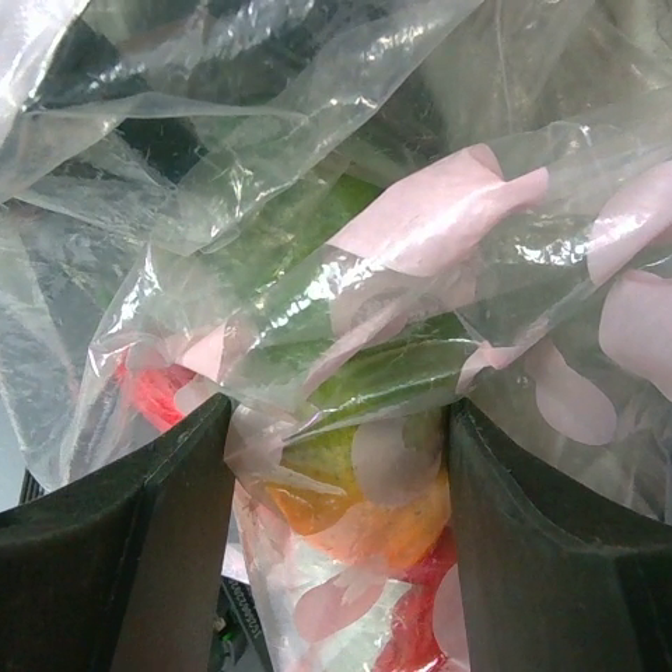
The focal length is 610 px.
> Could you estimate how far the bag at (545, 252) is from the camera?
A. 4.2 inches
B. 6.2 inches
A.
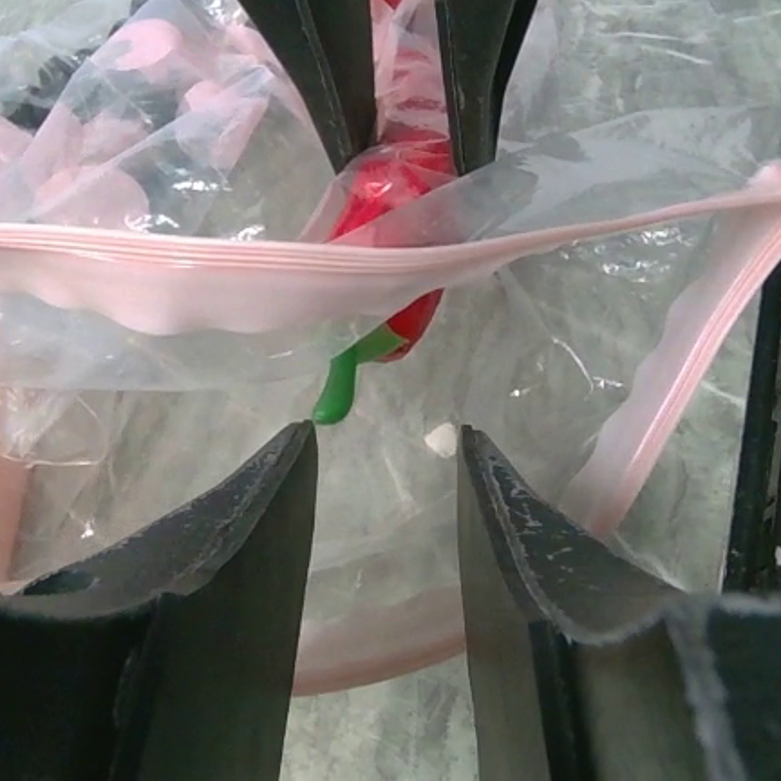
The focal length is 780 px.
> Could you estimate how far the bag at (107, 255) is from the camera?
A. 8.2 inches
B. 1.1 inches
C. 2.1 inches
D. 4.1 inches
D.
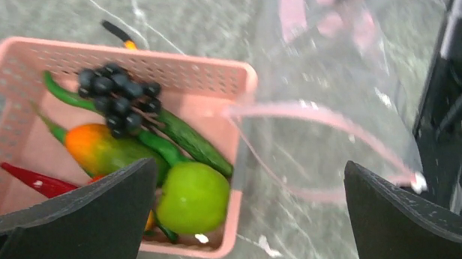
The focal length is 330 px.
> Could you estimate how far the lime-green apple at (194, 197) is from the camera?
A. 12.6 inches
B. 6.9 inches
A.
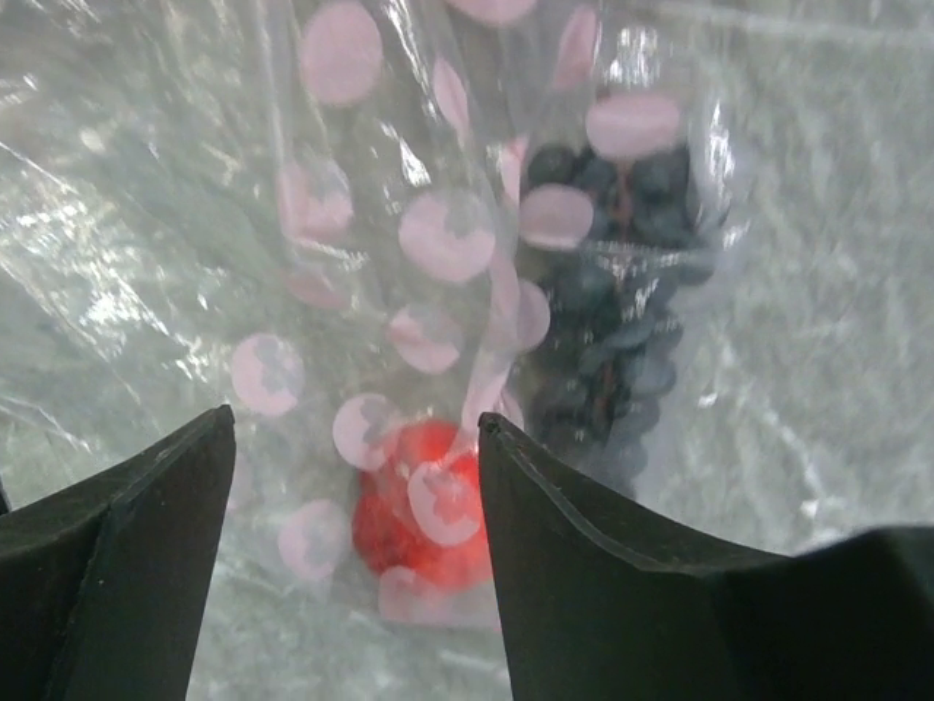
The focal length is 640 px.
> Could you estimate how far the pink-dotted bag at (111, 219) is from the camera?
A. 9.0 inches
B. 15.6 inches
A.
